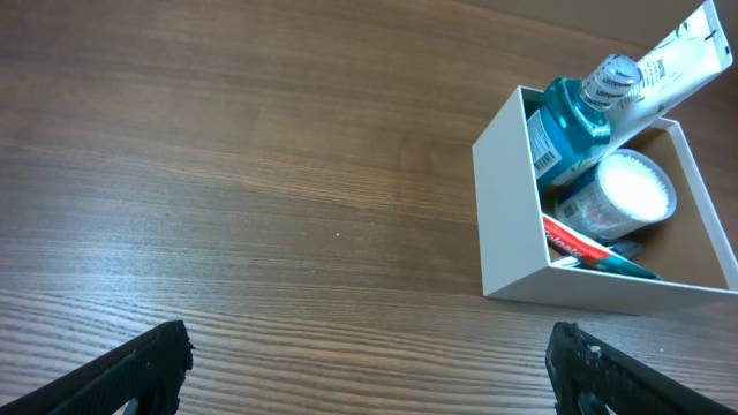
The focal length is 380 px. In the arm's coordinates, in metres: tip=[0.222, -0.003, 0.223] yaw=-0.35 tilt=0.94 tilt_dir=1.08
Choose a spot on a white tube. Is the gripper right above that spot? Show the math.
White tube: at (690, 57)
Where the gripper would land: (311, 380)
Offset right in the picture ~ 0.250 m
Offset up in the picture ~ 0.215 m
Picture right, in the arm's axes = (cos(yaw), sin(yaw)) = (cos(-0.35), sin(-0.35)) = (0.939, -0.343)
Picture up, in the arm's axes = (-sin(yaw), cos(yaw)) = (0.343, 0.939)
Move = offset right * picture right + offset up * picture up = 0.250 * (0.939, -0.343) + 0.215 * (0.343, 0.939) = (0.308, 0.116) m
Goal = tip + move = (0.222, -0.003) + (0.308, 0.116) = (0.530, 0.113) m
Length of the move = sqrt(0.308**2 + 0.116**2) = 0.329 m
Lined up (within 0.02 m)? 0.329 >= 0.02, so no
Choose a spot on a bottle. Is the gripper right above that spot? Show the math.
Bottle: at (570, 130)
Where the gripper would land: (311, 380)
Offset right in the picture ~ 0.200 m
Offset up in the picture ~ 0.195 m
Picture right, in the arm's axes = (cos(yaw), sin(yaw)) = (cos(-0.35), sin(-0.35)) = (0.939, -0.343)
Picture up, in the arm's axes = (-sin(yaw), cos(yaw)) = (0.343, 0.939)
Move = offset right * picture right + offset up * picture up = 0.200 * (0.939, -0.343) + 0.195 * (0.343, 0.939) = (0.255, 0.115) m
Goal = tip + move = (0.222, -0.003) + (0.255, 0.115) = (0.477, 0.112) m
Length of the move = sqrt(0.255**2 + 0.115**2) = 0.280 m
Lined up (within 0.02 m)? 0.280 >= 0.02, so no
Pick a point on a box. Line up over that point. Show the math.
Box: at (687, 255)
Where the gripper would land: (311, 380)
Offset right in the picture ~ 0.341 m
Offset up in the picture ~ 0.111 m
Picture right, in the arm's axes = (cos(yaw), sin(yaw)) = (cos(-0.35), sin(-0.35)) = (0.939, -0.343)
Picture up, in the arm's axes = (-sin(yaw), cos(yaw)) = (0.343, 0.939)
Move = offset right * picture right + offset up * picture up = 0.341 * (0.939, -0.343) + 0.111 * (0.343, 0.939) = (0.358, -0.013) m
Goal = tip + move = (0.222, -0.003) + (0.358, -0.013) = (0.580, -0.016) m
Length of the move = sqrt(0.358**2 + (-0.013)**2) = 0.358 m
Lined up before the move (within 0.02 m)? 0.358 >= 0.02, so no
